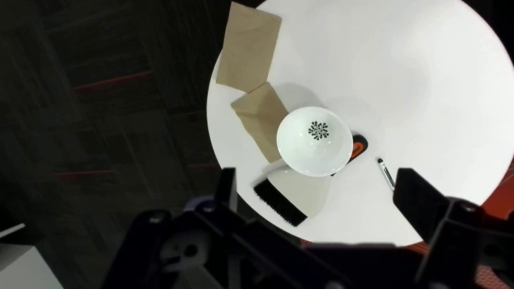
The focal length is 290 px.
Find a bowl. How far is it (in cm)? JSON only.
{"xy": [315, 139], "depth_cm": 59.8}
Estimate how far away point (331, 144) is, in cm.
58.3
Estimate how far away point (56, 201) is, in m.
2.294
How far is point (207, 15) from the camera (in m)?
1.284
